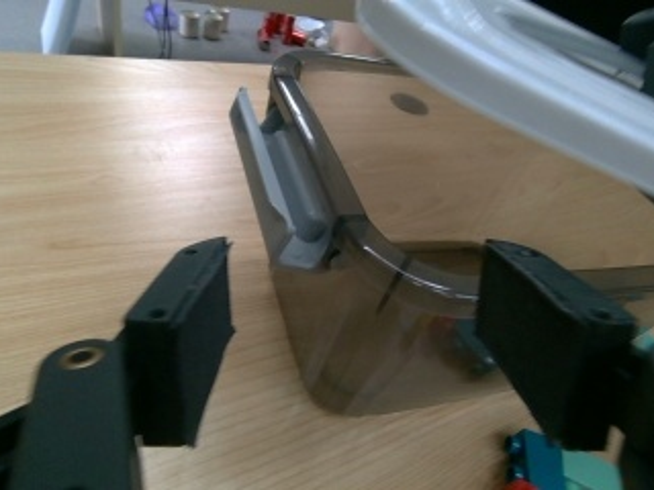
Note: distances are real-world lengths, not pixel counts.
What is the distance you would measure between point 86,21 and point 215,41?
0.591 meters

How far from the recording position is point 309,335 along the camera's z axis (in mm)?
216

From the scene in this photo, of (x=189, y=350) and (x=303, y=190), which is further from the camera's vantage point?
(x=303, y=190)

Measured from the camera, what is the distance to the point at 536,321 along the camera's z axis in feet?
0.263

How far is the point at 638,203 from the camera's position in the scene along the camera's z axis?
268mm

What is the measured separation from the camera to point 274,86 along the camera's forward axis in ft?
0.640

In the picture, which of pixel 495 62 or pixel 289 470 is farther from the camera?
pixel 289 470

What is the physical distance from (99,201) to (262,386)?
0.167m

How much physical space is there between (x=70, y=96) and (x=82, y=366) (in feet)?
1.227

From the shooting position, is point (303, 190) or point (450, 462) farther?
point (450, 462)

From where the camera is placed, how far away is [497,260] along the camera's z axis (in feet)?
0.307

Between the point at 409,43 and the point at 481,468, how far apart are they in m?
0.211

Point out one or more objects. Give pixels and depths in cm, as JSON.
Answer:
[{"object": "smoky translucent plastic bin", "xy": [344, 307], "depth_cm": 17.4}]

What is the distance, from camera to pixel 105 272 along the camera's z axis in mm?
250

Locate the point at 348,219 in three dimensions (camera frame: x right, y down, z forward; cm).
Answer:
(0.7, -0.8, 14.0)

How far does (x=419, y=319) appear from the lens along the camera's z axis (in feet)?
0.502

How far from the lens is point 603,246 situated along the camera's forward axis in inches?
11.49

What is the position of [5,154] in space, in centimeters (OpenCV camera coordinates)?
(-22.1, -6.2, 29.5)
